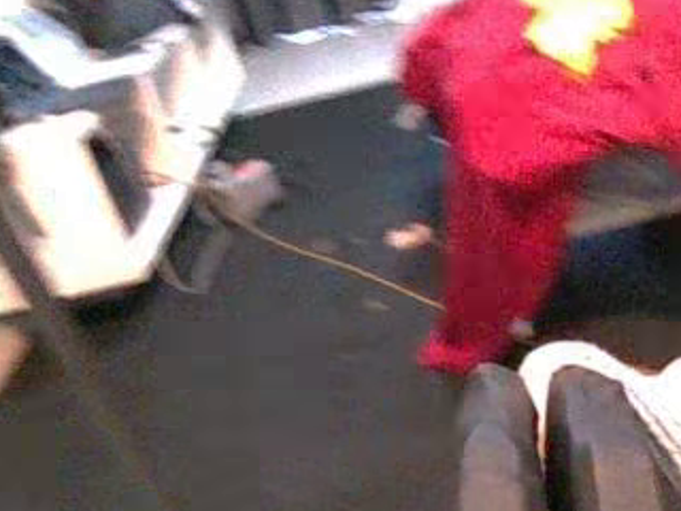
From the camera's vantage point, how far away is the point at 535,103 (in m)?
1.25

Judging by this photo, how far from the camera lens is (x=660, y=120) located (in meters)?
1.17

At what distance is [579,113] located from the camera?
1.21 m

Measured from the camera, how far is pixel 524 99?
4.122 ft

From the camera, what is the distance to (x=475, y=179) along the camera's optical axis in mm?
1239

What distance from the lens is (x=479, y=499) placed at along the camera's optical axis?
0.07 m

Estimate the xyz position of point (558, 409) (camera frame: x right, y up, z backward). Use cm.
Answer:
(2.1, -1.5, -8.1)

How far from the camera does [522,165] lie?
1192mm

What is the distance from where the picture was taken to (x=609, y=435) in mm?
74

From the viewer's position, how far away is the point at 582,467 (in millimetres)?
72
